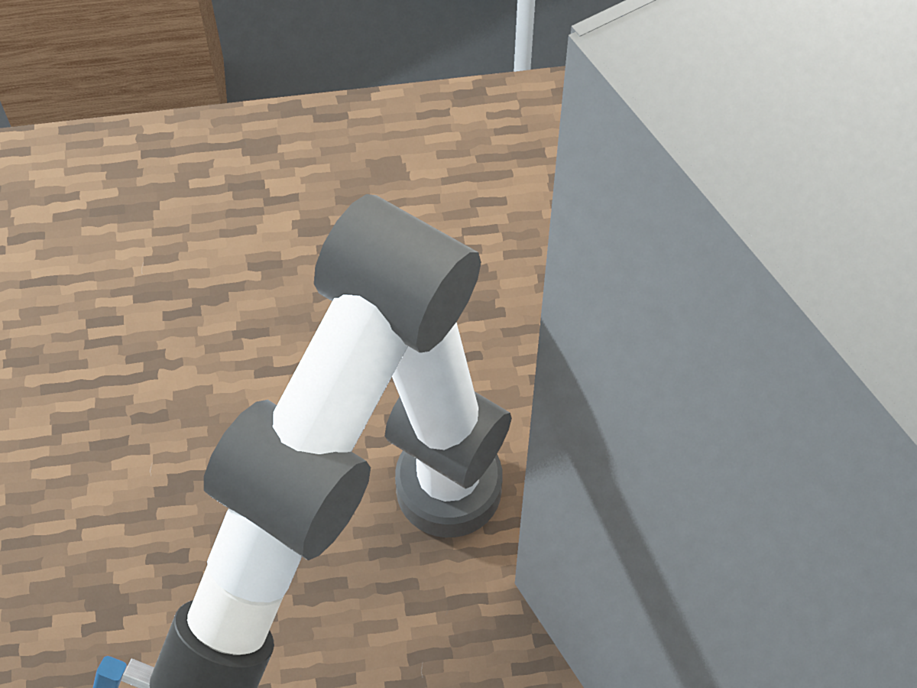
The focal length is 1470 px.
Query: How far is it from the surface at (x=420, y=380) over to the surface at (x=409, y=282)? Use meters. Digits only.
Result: 0.140
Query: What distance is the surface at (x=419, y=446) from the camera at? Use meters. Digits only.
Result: 1.075
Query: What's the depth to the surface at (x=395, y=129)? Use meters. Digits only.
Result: 1.380
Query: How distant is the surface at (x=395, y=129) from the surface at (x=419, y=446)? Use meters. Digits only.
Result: 0.413
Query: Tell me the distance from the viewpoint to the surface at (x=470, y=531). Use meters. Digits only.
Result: 1.170
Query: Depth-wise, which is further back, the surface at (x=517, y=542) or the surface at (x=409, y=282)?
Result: surface at (x=517, y=542)
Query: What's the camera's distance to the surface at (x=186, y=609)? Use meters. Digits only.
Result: 0.889
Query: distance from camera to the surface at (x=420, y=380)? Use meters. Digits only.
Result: 0.928
